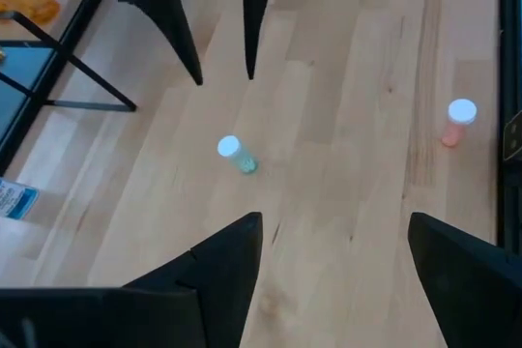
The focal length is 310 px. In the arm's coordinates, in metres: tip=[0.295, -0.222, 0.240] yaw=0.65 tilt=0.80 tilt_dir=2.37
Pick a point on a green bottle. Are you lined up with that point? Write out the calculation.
Green bottle: pixel (234, 153)
Spot straight below the gripper: (352, 293)
Offset right in the picture ≈ -0.122 m
Offset up in the picture ≈ 0.147 m
Picture right, in the arm's axes = (cos(yaw), sin(yaw)) = (cos(0.65), sin(0.65)) = (0.796, 0.605)
Picture up, in the arm's axes = (-sin(yaw), cos(yaw)) = (-0.605, 0.796)
Move = offset right * picture right + offset up * picture up = -0.122 * (0.796, 0.605) + 0.147 * (-0.605, 0.796) = (-0.186, 0.043) m
Target = tip + move = (0.295, -0.222) + (-0.186, 0.043) = (0.109, -0.179) m
Distance to move = sqrt((-0.186)^2 + 0.043^2) = 0.191 m
Lined up (within 0.02 m)? 0.191 >= 0.02, so no
